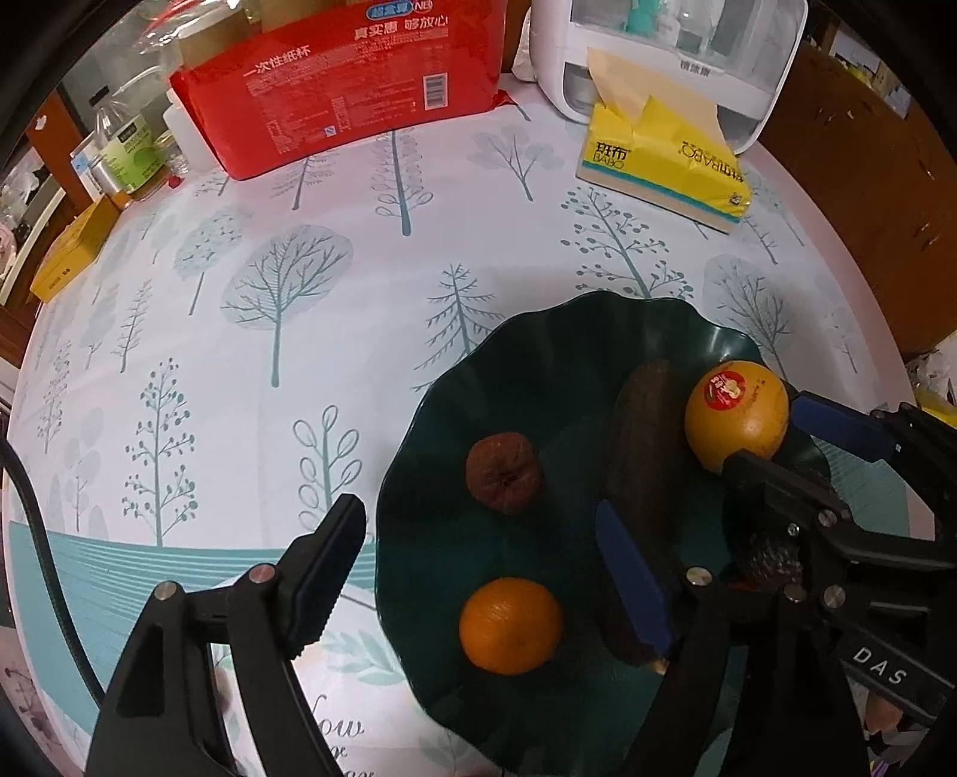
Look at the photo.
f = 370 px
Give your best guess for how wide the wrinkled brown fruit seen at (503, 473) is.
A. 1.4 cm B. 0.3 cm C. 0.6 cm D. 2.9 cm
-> D.
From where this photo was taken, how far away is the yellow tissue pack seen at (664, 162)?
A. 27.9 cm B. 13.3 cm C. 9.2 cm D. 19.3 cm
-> D.
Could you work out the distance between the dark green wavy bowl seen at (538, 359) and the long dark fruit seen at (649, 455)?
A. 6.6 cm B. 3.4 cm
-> A.
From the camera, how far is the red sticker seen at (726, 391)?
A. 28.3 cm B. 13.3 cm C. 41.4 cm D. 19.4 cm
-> B.
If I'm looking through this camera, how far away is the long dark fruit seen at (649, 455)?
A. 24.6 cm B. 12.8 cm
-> B.
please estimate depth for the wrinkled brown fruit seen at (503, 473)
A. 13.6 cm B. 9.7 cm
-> A.
